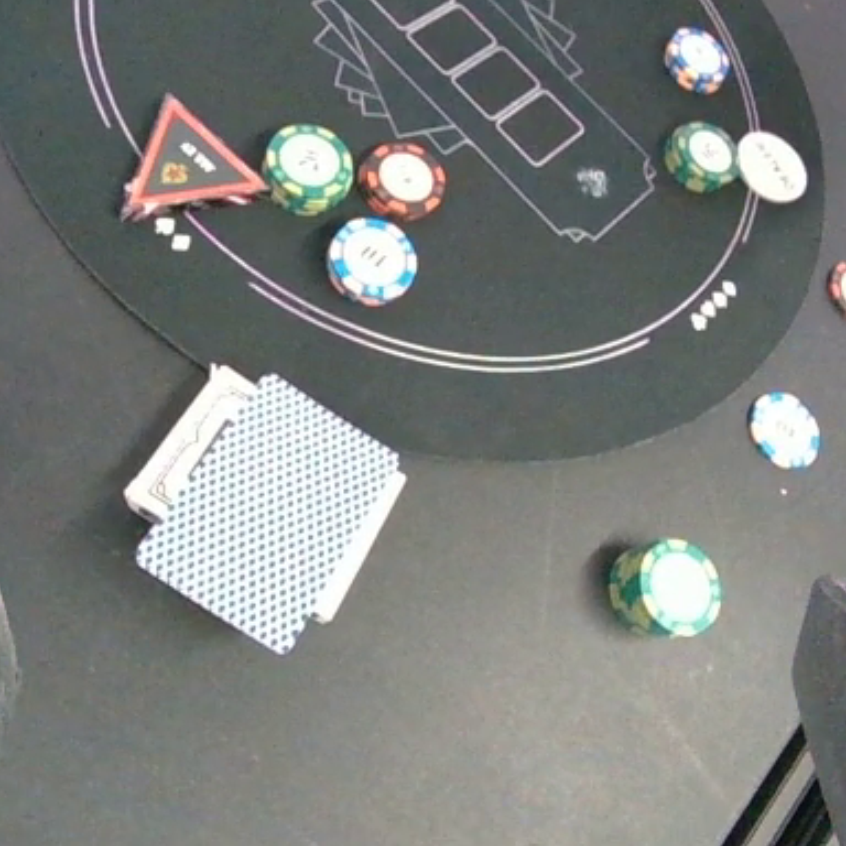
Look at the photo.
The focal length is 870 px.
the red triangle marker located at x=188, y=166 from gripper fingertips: 33.0 cm
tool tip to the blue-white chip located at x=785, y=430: 39.9 cm
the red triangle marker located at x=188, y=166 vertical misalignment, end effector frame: down: 2.8 cm
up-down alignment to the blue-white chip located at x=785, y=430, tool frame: down: 16.3 cm
